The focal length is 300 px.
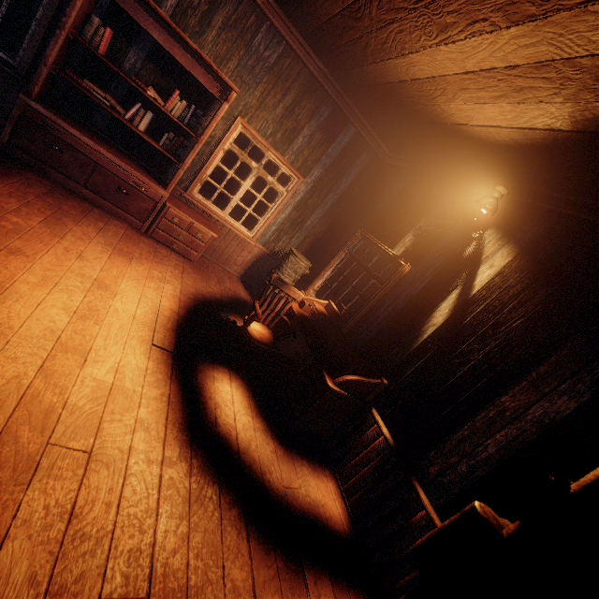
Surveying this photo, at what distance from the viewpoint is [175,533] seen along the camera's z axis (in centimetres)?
197

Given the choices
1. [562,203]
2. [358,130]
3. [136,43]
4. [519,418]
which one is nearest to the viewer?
[519,418]

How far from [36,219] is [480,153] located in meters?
5.28

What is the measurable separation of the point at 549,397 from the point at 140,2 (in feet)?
20.5

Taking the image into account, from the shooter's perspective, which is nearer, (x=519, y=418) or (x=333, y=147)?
(x=519, y=418)

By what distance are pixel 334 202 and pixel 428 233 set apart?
250 cm

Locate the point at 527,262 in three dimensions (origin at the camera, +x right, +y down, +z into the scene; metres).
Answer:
(2.41, -0.39, 3.17)

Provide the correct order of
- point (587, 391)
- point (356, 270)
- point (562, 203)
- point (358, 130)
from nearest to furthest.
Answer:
point (587, 391) < point (562, 203) < point (358, 130) < point (356, 270)

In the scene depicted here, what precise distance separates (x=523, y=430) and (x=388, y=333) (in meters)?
1.77

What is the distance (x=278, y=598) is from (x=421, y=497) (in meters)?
1.50

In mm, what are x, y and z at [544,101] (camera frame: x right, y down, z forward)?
(1962, -1587, 2400)

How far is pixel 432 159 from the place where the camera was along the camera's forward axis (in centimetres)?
479

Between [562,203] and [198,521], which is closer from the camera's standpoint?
[198,521]

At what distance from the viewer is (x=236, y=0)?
4328mm

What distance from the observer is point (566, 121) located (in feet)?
7.86

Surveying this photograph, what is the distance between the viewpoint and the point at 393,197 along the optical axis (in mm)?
5383

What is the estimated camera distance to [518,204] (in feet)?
11.6

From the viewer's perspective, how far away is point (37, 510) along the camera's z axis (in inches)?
63.2

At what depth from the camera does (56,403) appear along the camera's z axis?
207 cm

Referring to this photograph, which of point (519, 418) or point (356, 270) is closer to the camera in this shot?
point (519, 418)

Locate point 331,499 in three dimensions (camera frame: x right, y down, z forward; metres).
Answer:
(0.35, 2.16, 3.24)

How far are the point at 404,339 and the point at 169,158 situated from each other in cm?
441

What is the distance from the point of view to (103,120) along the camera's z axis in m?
4.62
